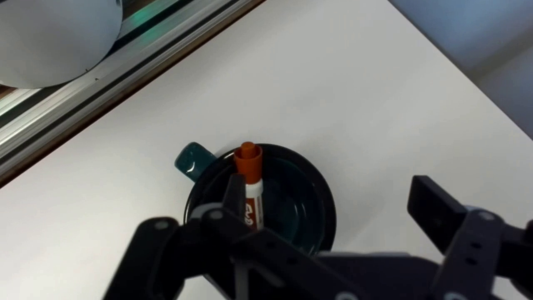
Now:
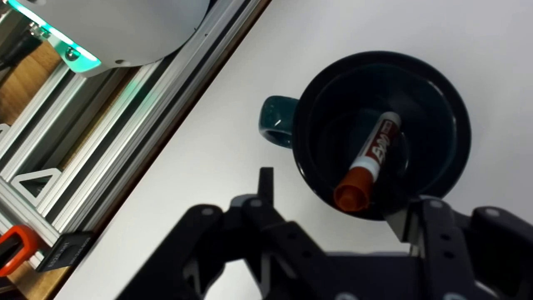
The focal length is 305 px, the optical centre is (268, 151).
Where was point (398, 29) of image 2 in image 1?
[280, 125]
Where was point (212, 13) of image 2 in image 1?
[109, 60]
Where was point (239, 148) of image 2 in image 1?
[102, 194]
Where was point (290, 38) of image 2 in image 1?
[185, 102]
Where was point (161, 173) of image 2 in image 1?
[9, 199]
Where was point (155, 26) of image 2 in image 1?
[35, 61]
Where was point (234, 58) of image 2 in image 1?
[127, 103]
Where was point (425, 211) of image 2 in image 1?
on the gripper
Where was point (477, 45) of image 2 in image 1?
[336, 160]
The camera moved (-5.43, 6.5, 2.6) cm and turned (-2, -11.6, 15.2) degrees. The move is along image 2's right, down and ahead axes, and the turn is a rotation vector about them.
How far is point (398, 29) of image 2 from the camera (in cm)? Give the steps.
In image 1: (280, 125)
Lens distortion: small
Without the rotation = (280, 125) rotated by (2, 11.6, -15.2) degrees = (334, 103)
Disparity in y = 103 − 29 = 74 px
Pixels from centre = 103 − 151 = -48 px
Depth = (focal length × move down − pixels from centre × move ahead) ÷ disparity = (305 × 6.5 − (-48) × 2.6) ÷ 74 = (1982.5 − (-124.8)) ÷ 74 = 2107.3 ÷ 74 = 28.5 cm
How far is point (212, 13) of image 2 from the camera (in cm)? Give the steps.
In image 1: (109, 60)
Lens distortion: small
Without the rotation = (109, 60) rotated by (2, 11.6, -15.2) degrees = (162, 91)
Disparity in y = 91 − 13 = 78 px
Pixels from centre = 91 − 151 = -60 px
Depth = (focal length × move down − pixels from centre × move ahead) ÷ disparity = (305 × 6.5 − (-60) × 2.6) ÷ 78 = (1982.5 − (-156)) ÷ 78 = 2138.5 ÷ 78 = 27.4 cm
